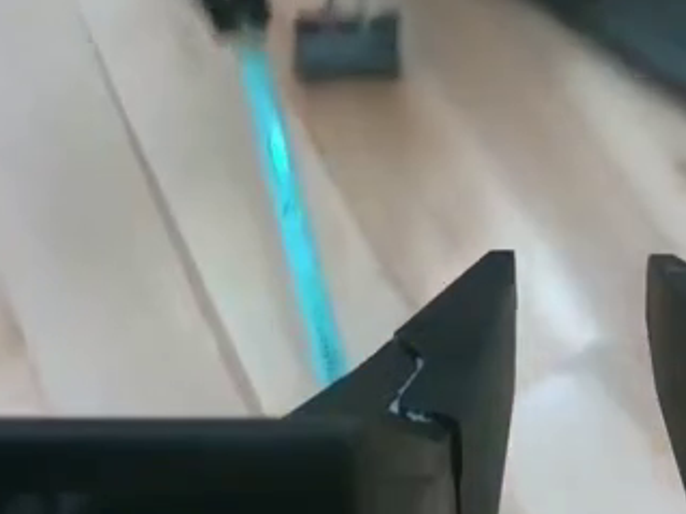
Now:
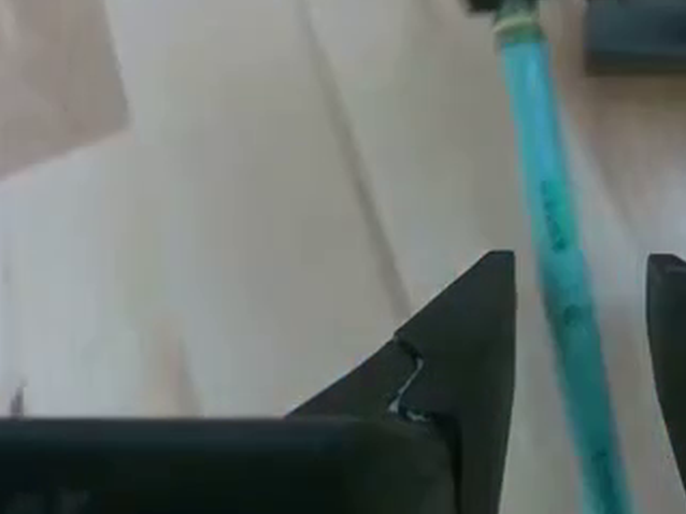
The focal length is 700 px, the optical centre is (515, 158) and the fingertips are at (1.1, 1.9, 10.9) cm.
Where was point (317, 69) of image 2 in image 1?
[107, 88]
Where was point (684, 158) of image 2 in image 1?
[368, 135]
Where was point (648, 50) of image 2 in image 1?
[336, 63]
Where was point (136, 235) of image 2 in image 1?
out of view
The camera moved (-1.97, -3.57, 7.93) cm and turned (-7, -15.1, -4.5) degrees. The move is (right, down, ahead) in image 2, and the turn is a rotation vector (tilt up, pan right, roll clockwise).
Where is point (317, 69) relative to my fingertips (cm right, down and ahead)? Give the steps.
Match in image 1: (107, 88)
Lens distortion: small
Without the rotation = (107, 88) rotated by (7, 15.1, 4.5) degrees = (329, -11)
Parallax in y = -11 - 69 = -80 px
Pixels from centre = -11 - 158 = -169 px
Depth = (focal length · move down - pixels from centre · move ahead) / parallax = (700 · (-3.57) - (-169) · 7.93) / (-80) = (-2499 - (-1340.17)) / (-80) = -1158.83 / (-80) = 14.5 cm
Right of the camera = (x - centre x) · depth / focal length = (317 - 515) · 14.5 / 700 = -4.1 cm
Down from the camera = (y - centre y) · depth / focal length = (69 - 158) · 14.5 / 700 = -1.8 cm
Offset = (right, down, depth) - fingertips = (-4.1, -1.8, 14.5) - (1.1, 1.9, 10.9) = (-5.2, -3.7, 3.6) cm
Between the fingers? no
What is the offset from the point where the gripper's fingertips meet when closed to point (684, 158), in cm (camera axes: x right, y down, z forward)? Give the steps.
Match in image 1: (368, 135)
Lens distortion: small
Without the rotation = (368, 135) rotated by (7, 15.1, 4.5) degrees = (560, 45)
Parallax in x = 560 - 684 = -124 px
Pixels from centre = 560 - 515 = 45 px
Depth = (focal length · move right - pixels from centre · move ahead) / parallax = (700 · (-1.97) - 45 · 7.93) / (-124) = (-1379 - 356.85) / (-124) = -1735.85 / (-124) = 14.0 cm
Right of the camera = (x - centre x) · depth / focal length = (684 - 515) · 14.0 / 700 = 3.4 cm
Down from the camera = (y - centre y) · depth / focal length = (158 - 158) · 14.0 / 700 = 0.0 cm
Offset = (right, down, depth) - fingertips = (3.4, 0.0, 14.0) - (1.1, 1.9, 10.9) = (2.3, -1.9, 3.1) cm
Between the fingers? no
